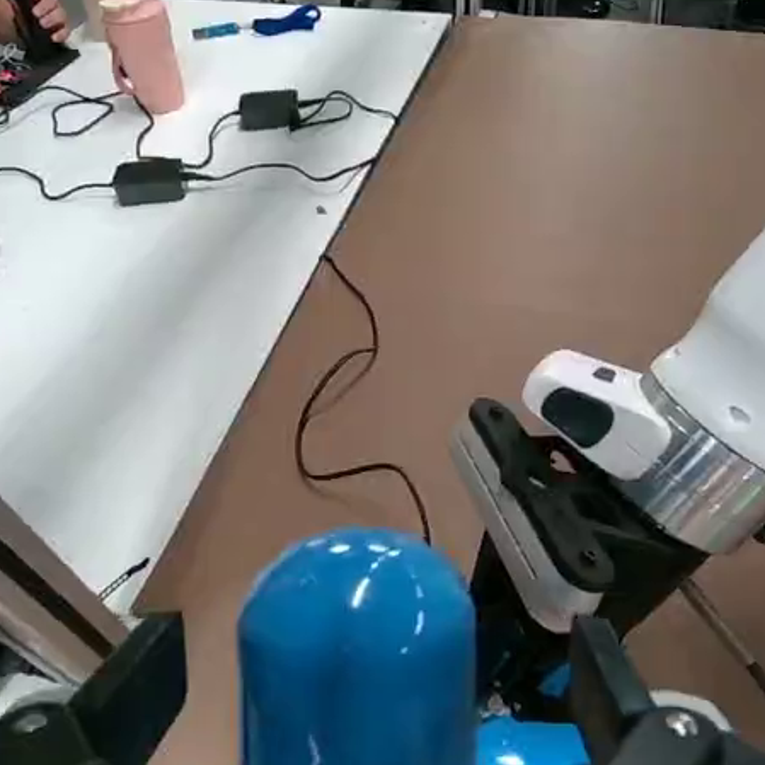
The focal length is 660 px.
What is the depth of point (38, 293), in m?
0.756
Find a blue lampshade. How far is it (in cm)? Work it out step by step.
Position in the image: (358, 665)
Endpoints: (239, 668), (474, 668)
Size in pixels = 474 - 239 = 235 px
Physical size ≈ 4.4 cm
Depth = focal length · physical size / size in pixels = 660 · 4.4 / 235 = 12.4 cm
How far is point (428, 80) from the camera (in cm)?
104.2
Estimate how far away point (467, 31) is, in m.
1.158
